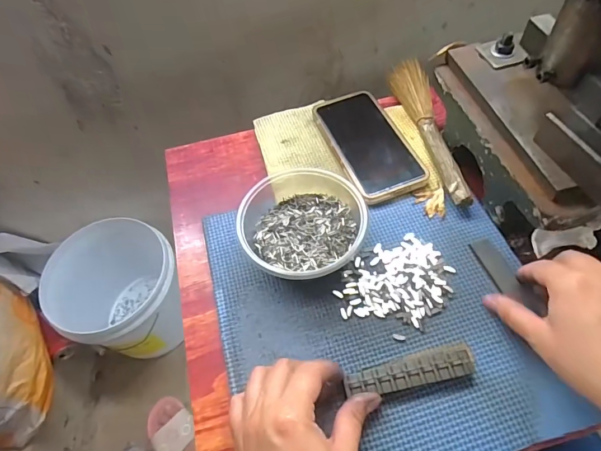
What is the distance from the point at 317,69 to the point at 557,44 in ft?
1.28

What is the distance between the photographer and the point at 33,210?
90.5cm

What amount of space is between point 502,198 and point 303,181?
0.609 ft

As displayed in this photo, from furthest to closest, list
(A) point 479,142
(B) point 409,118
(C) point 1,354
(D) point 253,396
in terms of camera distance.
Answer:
(C) point 1,354
(B) point 409,118
(A) point 479,142
(D) point 253,396

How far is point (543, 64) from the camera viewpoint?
32.6cm

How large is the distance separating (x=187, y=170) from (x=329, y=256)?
221mm

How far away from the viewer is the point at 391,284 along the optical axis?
0.36m

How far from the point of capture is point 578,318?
26.1cm

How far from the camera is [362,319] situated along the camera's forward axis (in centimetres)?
34.4

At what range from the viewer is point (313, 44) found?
60.6 centimetres

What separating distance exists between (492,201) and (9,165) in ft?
2.77

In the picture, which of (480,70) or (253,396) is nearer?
(253,396)

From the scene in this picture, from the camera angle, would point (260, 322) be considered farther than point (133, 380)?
No

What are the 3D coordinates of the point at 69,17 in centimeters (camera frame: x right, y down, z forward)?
(-31.4, -28.4, 54.5)

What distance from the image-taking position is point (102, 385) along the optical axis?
0.97 meters

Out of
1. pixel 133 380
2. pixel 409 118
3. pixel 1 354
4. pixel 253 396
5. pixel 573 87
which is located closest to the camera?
pixel 253 396

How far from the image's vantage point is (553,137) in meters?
0.32

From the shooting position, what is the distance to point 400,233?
389 millimetres

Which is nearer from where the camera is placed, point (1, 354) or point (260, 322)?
point (260, 322)

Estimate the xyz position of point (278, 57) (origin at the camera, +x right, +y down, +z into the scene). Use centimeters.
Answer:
(-3.4, -26.4, 62.9)

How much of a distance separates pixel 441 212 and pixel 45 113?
66.0cm

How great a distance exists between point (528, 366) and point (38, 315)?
88.6 cm

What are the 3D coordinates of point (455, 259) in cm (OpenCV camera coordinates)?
(14.3, 3.1, 36.9)
